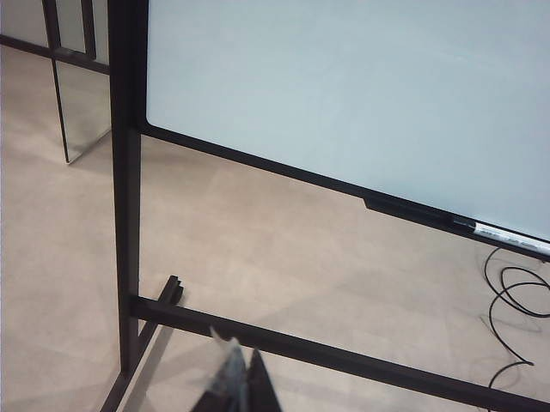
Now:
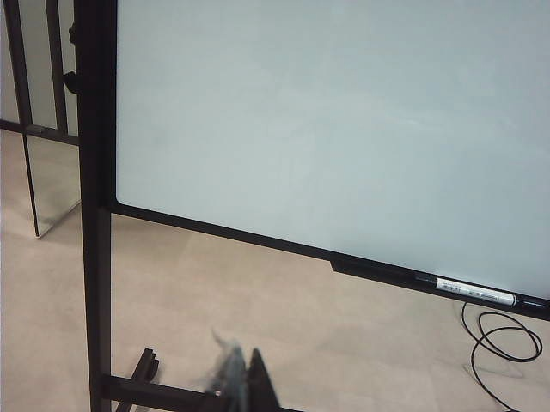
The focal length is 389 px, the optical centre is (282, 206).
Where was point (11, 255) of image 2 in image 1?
[43, 179]
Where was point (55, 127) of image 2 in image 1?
[83, 51]
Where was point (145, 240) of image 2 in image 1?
[171, 173]
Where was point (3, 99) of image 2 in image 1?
[31, 22]
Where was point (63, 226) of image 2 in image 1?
[92, 154]
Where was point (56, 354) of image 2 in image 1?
[87, 275]
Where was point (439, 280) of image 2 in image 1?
[478, 225]
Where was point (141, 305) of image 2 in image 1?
[167, 235]
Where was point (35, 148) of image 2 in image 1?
[64, 74]
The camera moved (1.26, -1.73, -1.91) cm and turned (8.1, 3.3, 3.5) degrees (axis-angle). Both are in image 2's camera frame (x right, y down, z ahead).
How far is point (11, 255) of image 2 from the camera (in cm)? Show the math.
Same point in image 1: (43, 179)
Lens distortion: small
Corrected for the turn = (43, 179) rotated by (-8.1, -3.3, -3.5) degrees = (11, 250)
Shift in y = 250 − 255 = -5 px, too small to triangulate
Depth ≈ 132.9 cm
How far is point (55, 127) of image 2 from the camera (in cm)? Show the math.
Same point in image 1: (83, 51)
Lens distortion: small
Corrected for the turn = (83, 51) rotated by (-8.1, -3.3, -3.5) degrees = (56, 121)
Shift in y = 121 − 127 = -6 px, too small to triangulate
Depth ≈ 201.3 cm
